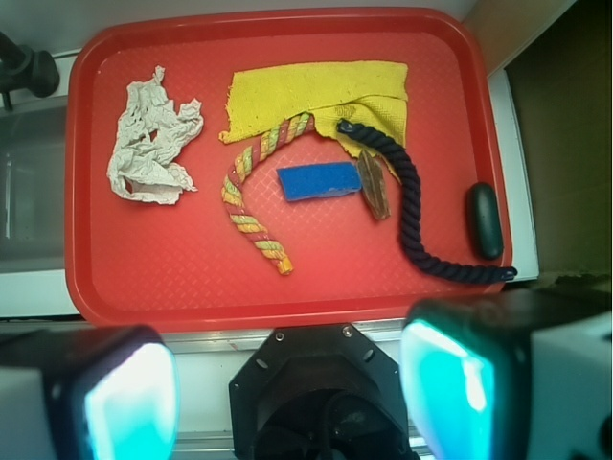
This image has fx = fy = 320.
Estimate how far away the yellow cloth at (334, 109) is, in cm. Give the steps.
True size: about 16.6 cm
Endpoints: (227, 109), (406, 109)
Size in pixels = 406 - 227 = 179 px
Distance = focal length * true size / size in pixels = 320 * 16.6 / 179 = 29.7 cm
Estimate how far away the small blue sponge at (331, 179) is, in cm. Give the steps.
True size: about 6.8 cm
Endpoints: (282, 184), (358, 177)
Size in pixels = sqrt((358 - 282)^2 + (184 - 177)^2) = 76 px
Distance = focal length * true size / size in pixels = 320 * 6.8 / 76 = 28.6 cm
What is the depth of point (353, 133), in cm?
28.4
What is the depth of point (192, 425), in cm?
28.4
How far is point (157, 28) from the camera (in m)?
0.29
